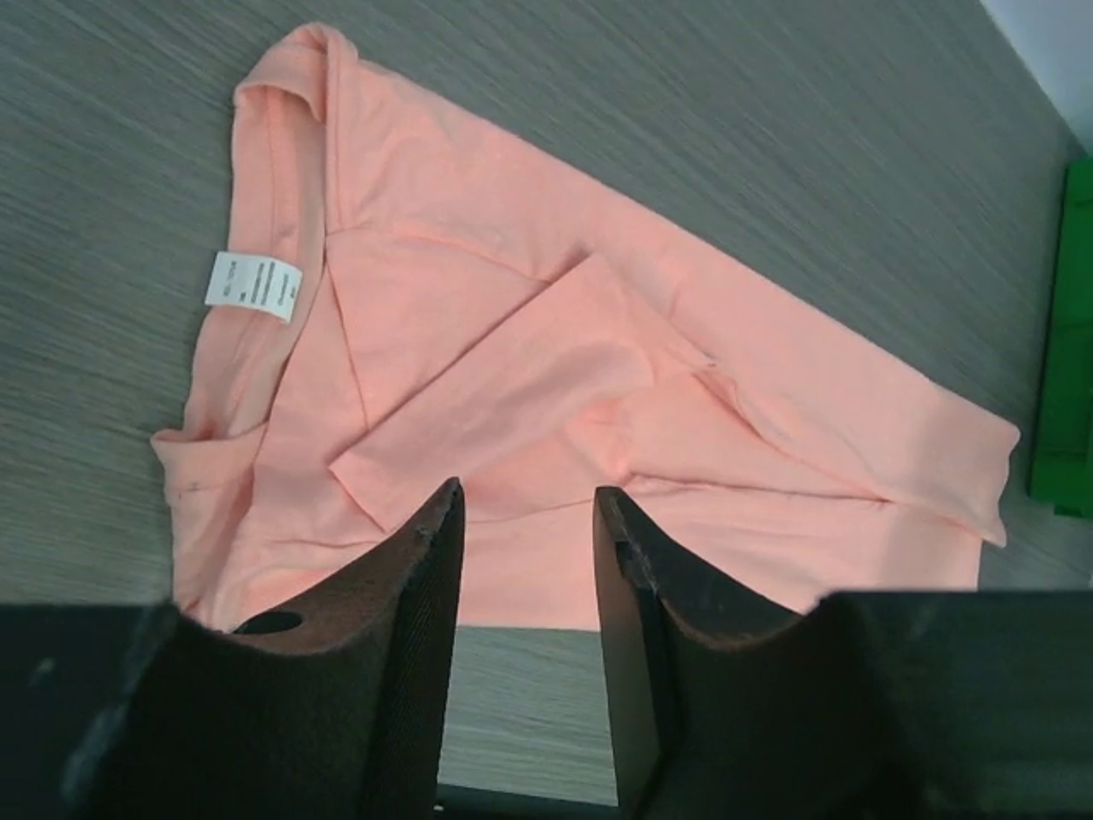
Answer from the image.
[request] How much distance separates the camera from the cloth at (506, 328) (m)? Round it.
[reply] Approx. 0.35 m.
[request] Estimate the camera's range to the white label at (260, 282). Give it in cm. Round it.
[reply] Approx. 28 cm.
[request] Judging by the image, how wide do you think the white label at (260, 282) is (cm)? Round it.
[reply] Approx. 2 cm.
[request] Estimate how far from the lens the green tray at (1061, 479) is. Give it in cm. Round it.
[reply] Approx. 62 cm.
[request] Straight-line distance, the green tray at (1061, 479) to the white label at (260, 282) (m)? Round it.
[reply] Approx. 0.70 m.
